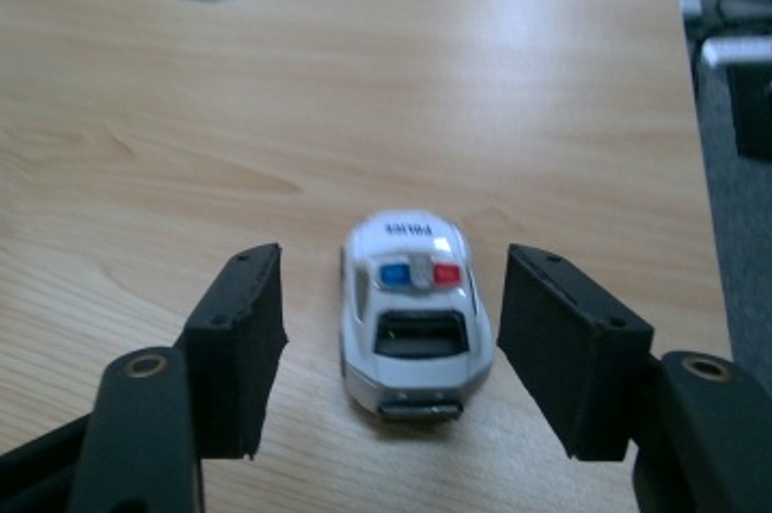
Give your best guess for how wide the small white toy car @ [415, 324] is. Give it in cm. No need to be exact.
4cm
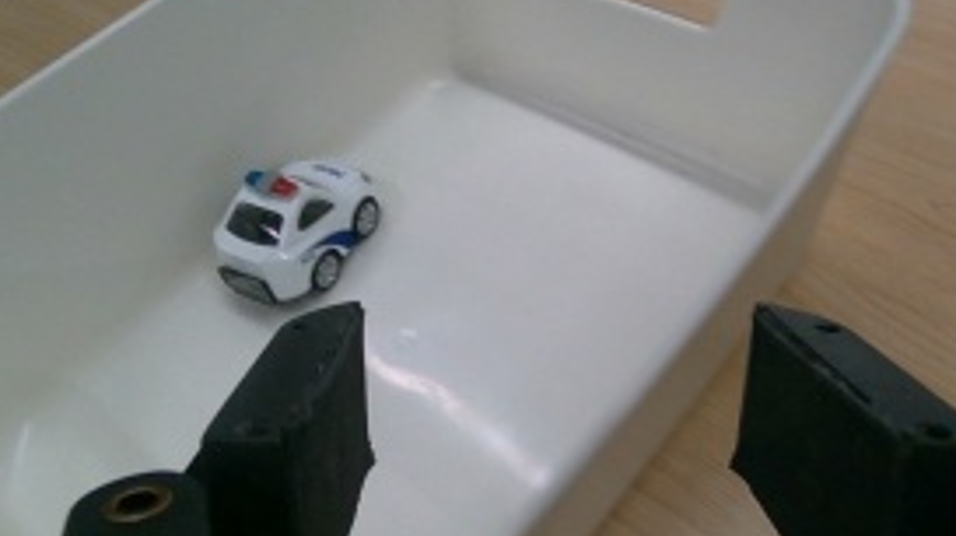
Give your best guess for how wide the small white police car @ [302, 211] is. Give it in cm. No need to be exact.
6cm
